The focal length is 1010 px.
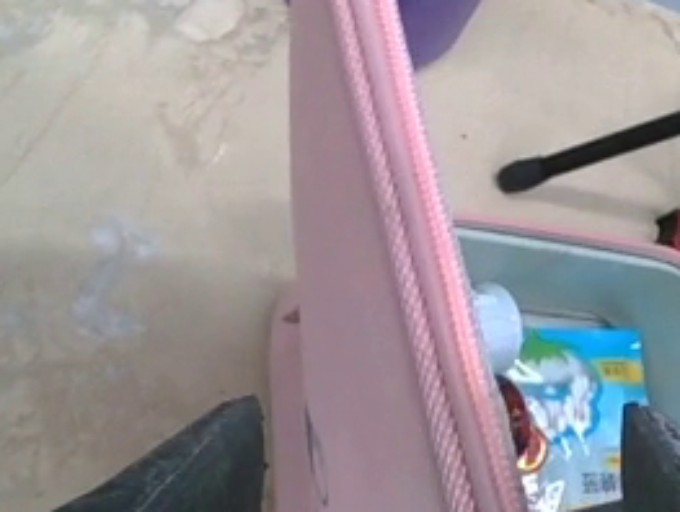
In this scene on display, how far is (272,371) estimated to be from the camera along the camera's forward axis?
0.454 m

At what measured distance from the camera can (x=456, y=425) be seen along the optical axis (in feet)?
0.448

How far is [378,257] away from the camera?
0.508 feet

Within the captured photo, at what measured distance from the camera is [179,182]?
482 millimetres

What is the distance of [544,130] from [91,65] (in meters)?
0.271

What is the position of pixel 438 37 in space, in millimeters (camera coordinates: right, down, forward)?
(55, -121, 556)

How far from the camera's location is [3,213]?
1.440ft

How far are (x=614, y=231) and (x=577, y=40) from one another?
5.53 inches

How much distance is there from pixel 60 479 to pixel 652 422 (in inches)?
12.88

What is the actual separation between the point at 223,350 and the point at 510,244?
0.139m

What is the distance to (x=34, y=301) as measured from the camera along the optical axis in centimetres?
43.2

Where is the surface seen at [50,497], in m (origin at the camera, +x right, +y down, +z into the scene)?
(-0.109, 0.093, 0.406)

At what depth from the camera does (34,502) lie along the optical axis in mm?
403

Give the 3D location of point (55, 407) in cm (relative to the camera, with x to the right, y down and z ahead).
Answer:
(-11.1, 6.0, 42.0)

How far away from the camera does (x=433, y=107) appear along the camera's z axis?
574 millimetres

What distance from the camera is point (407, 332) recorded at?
14.3 centimetres
